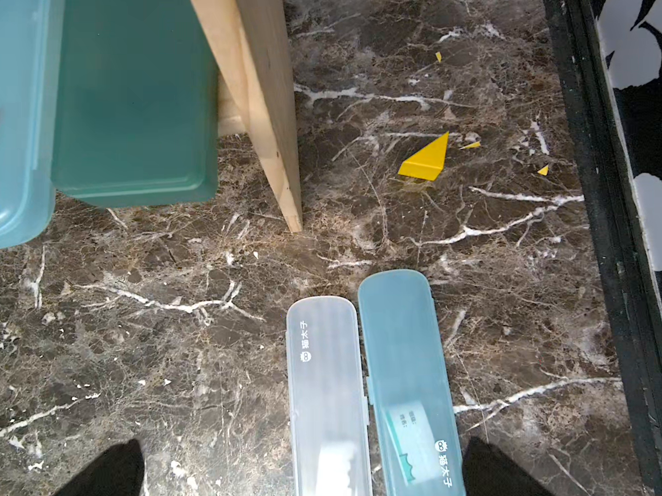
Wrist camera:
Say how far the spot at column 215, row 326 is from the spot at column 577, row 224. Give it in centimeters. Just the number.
40.3
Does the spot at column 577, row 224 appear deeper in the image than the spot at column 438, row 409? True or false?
True.
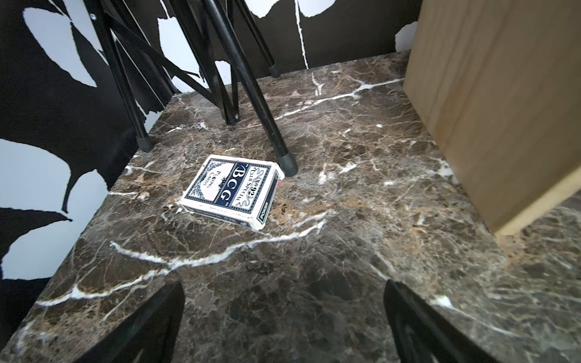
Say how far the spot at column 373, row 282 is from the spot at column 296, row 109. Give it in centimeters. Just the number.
22.8
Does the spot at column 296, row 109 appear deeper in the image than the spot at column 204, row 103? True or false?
False.
